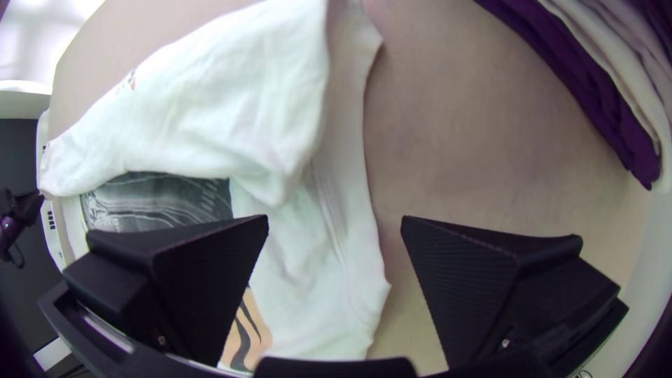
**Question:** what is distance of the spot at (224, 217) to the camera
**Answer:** 15.8 centimeters

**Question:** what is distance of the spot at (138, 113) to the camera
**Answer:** 11.2 centimeters

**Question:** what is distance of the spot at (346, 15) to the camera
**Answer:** 13.7 centimeters

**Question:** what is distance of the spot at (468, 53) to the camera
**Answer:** 12.6 centimeters

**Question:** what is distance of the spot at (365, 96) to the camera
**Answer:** 13.9 centimeters

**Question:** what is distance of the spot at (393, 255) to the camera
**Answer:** 14.1 centimeters

